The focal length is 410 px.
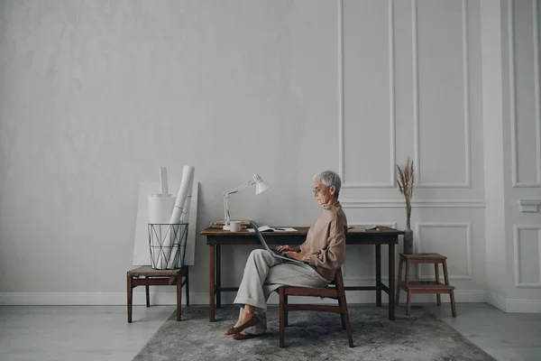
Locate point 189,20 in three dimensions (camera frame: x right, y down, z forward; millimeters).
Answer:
(-882, -1748, 4504)

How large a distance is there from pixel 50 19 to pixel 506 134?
4970 mm

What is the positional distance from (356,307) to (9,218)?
3827mm

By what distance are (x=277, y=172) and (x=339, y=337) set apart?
5.99 ft

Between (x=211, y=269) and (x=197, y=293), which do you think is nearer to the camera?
(x=211, y=269)

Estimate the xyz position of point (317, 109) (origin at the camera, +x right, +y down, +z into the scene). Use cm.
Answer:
(52, -77, 449)

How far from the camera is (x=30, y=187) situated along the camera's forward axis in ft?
14.7

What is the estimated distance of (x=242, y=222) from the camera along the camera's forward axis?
4113 millimetres

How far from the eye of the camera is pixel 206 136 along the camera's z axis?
14.7 feet

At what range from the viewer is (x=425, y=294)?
14.6 ft

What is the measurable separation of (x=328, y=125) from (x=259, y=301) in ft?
7.07

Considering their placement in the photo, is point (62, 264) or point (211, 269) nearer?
point (211, 269)

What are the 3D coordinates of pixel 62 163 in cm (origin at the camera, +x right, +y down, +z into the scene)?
(-226, -18, 448)

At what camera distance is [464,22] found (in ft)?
14.8

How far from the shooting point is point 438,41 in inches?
178

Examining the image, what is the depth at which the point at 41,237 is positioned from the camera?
446 cm

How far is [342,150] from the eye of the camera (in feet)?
14.6

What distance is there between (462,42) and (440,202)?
177 cm

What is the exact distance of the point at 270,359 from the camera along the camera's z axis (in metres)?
2.89

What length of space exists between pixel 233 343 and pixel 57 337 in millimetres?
1486
